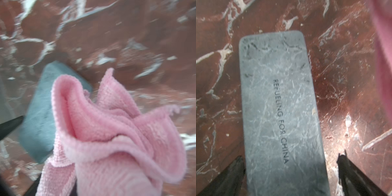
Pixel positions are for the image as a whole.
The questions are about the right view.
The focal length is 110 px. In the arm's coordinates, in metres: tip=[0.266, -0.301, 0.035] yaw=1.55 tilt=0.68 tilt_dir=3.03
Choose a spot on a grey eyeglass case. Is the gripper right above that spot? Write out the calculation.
Grey eyeglass case: pixel (280, 108)
Spot straight below the gripper: (290, 159)
Gap right in the picture ~ -0.010 m
Gap up in the picture ~ 0.040 m
Picture right, in the arm's axes = (cos(yaw), sin(yaw)) = (cos(1.55), sin(1.55)) = (0.021, 1.000)
Picture up, in the arm's axes = (-sin(yaw), cos(yaw)) = (-1.000, 0.021)
Move = gap right * picture right + gap up * picture up = -0.010 * (0.021, 1.000) + 0.040 * (-1.000, 0.021) = (-0.040, -0.009) m
Goal = tip + move = (0.266, -0.301) + (-0.040, -0.009) = (0.226, -0.310) m
Length of the move = sqrt((-0.040)**2 + (-0.009)**2) = 0.041 m
Lined up (within 0.02 m)? 0.041 >= 0.02, so no
